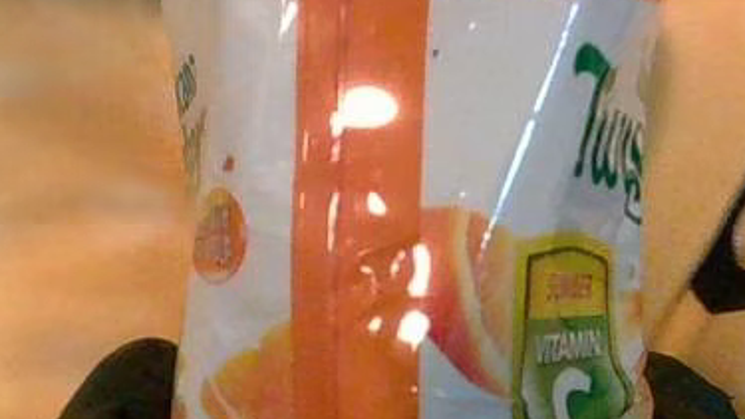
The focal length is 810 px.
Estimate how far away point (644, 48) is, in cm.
7.3
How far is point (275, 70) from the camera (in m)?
0.067
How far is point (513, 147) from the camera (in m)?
0.065
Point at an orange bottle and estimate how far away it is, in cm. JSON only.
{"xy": [410, 241], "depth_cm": 6.4}
